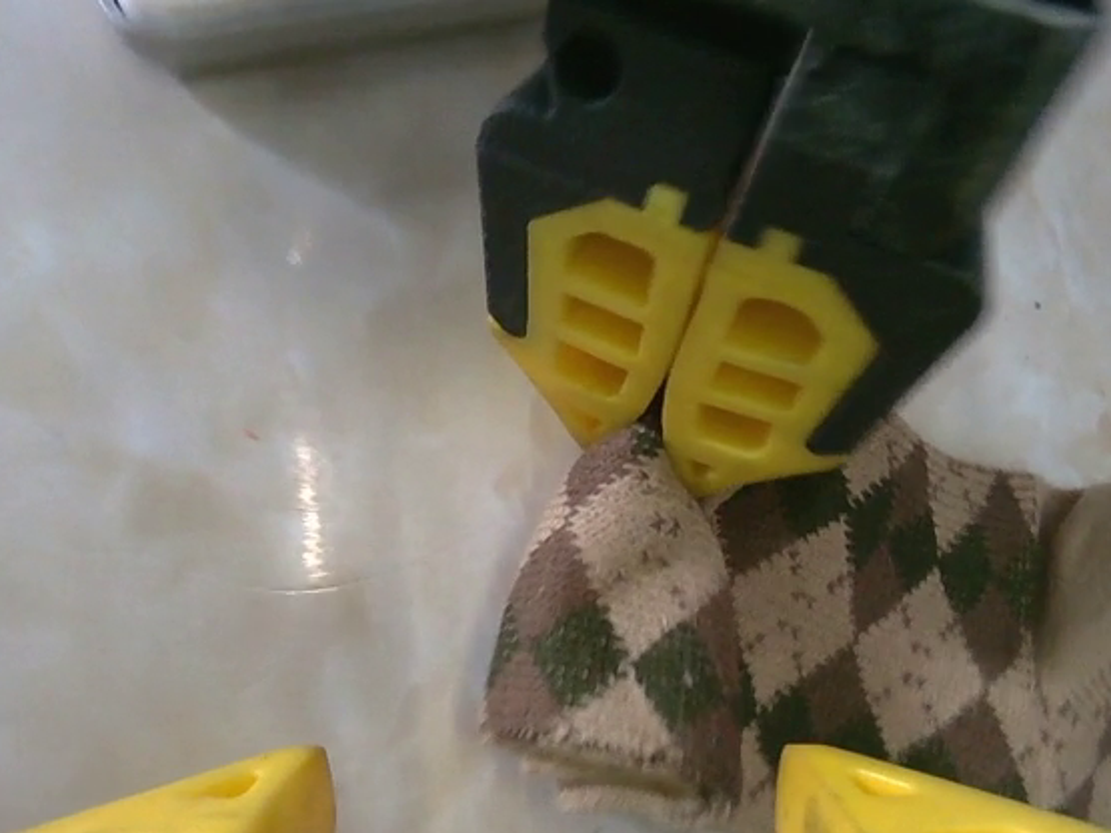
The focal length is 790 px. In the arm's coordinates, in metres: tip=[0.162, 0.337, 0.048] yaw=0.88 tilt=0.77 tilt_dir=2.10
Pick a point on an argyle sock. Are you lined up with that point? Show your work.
Argyle sock: pixel (931, 611)
Going straight down, the gripper lands at: (482, 763)
Offset right in the image: about 0.083 m
Offset up in the image: about 0.026 m
Image right, in the arm's axes = (cos(yaw), sin(yaw)) = (cos(0.88), sin(0.88)) = (0.637, 0.771)
Image up, in the arm's axes = (-sin(yaw), cos(yaw)) = (-0.771, 0.637)
Move = offset right * image right + offset up * image up = 0.083 * (0.637, 0.771) + 0.026 * (-0.771, 0.637) = (0.033, 0.081) m
Goal = tip + move = (0.162, 0.337) + (0.033, 0.081) = (0.195, 0.418) m
Length of the move = sqrt(0.033^2 + 0.081^2) = 0.087 m
Lined up (within 0.02 m)? 0.087 >= 0.02, so no
